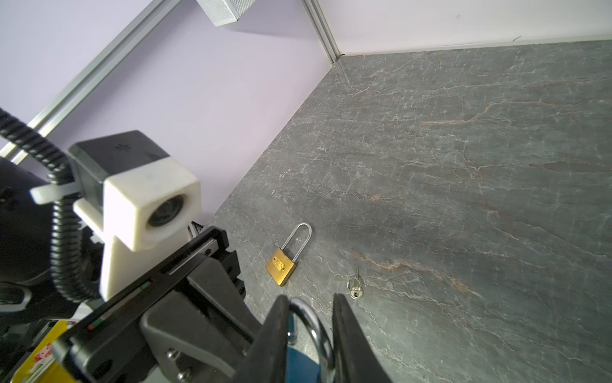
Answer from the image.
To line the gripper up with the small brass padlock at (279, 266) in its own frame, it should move 53mm to the left and 224mm down.
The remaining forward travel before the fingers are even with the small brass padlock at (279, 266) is 234mm.
